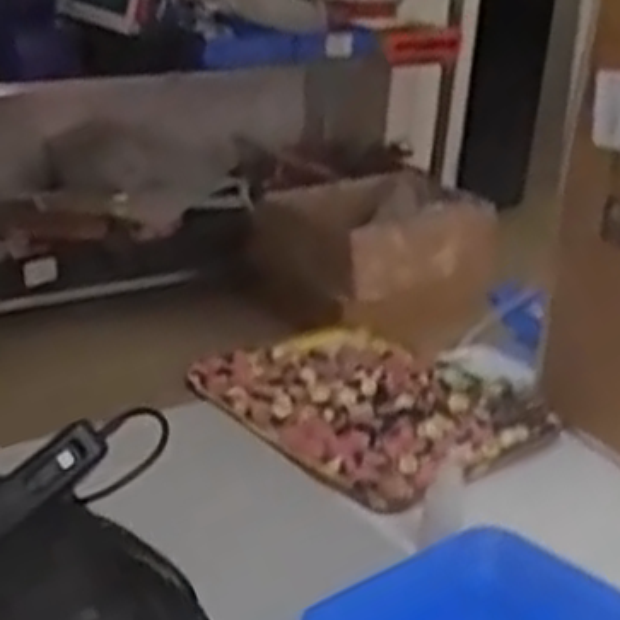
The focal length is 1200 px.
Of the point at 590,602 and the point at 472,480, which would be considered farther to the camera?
the point at 472,480

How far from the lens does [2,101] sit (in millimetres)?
2462

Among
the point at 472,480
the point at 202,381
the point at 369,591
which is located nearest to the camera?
the point at 369,591

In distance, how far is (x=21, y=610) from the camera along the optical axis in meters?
0.582

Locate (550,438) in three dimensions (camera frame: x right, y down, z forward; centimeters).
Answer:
(17.5, 9.4, 89.2)

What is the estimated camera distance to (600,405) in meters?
0.909

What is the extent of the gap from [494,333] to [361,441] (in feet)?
0.845

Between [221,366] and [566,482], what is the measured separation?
0.275 meters

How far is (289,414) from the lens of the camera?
89.5 centimetres

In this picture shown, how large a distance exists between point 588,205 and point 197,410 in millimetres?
321

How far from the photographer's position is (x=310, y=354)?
97.9 centimetres

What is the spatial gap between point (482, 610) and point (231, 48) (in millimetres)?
2379

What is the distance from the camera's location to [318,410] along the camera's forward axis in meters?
0.894

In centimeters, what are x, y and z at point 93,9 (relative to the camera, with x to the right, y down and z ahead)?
(-42.3, -58.6, 232.8)

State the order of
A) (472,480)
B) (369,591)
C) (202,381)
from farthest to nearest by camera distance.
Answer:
(202,381)
(472,480)
(369,591)

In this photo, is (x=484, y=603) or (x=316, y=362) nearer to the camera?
(x=484, y=603)

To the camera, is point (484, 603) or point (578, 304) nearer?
point (484, 603)

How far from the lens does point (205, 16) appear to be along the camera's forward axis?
110.82 inches

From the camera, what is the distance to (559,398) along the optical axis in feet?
3.109

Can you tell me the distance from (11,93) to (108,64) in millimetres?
227

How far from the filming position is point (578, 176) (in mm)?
873

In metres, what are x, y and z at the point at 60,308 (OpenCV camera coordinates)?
(-0.563, -0.004, 2.684)
